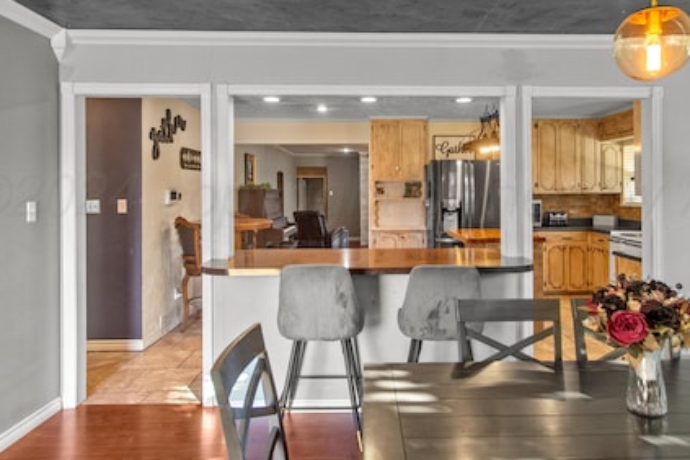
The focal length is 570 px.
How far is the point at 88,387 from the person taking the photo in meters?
4.13

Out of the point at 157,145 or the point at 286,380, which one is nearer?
the point at 286,380

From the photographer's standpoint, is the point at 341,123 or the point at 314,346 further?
the point at 341,123

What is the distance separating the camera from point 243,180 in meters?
9.10

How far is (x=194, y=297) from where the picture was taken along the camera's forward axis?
6177 millimetres

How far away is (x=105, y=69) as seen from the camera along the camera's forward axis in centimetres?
365

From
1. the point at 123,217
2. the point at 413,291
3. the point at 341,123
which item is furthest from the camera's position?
the point at 341,123

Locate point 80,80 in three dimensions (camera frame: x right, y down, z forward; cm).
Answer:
(-165, -94, 364)

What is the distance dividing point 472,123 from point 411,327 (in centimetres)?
494

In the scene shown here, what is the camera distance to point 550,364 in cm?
205

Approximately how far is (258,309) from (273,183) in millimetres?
8292

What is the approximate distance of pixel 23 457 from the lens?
10.1 feet

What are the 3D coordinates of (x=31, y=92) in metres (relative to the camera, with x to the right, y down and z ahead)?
(-1.80, -0.80, 3.38)

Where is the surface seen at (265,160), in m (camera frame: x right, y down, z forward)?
(-1.51, -1.34, 10.95)

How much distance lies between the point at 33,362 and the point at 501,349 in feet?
8.96

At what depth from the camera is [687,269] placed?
3.58m

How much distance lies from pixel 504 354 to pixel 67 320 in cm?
278

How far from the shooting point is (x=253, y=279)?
3644 mm

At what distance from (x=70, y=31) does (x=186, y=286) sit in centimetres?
281

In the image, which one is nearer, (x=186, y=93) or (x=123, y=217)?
(x=186, y=93)

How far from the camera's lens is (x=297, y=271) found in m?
3.01

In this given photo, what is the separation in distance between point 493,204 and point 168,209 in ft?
11.9

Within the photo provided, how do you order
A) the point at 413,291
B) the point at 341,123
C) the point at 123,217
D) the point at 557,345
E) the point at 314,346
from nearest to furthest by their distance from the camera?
1. the point at 557,345
2. the point at 413,291
3. the point at 314,346
4. the point at 123,217
5. the point at 341,123
